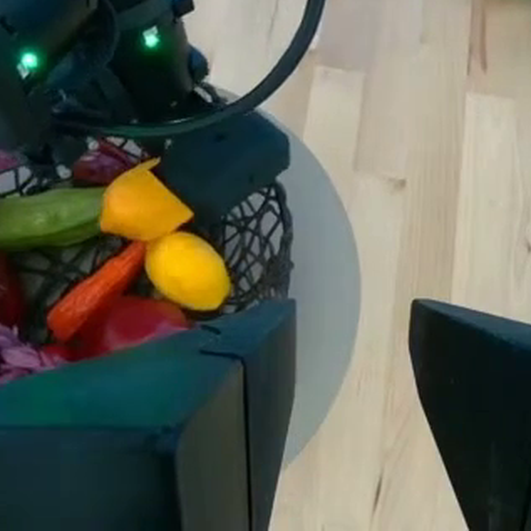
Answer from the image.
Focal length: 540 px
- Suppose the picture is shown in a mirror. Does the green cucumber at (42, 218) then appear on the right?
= yes
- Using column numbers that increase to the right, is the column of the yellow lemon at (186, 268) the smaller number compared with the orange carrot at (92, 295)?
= no
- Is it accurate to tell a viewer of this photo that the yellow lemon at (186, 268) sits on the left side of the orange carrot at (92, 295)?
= no
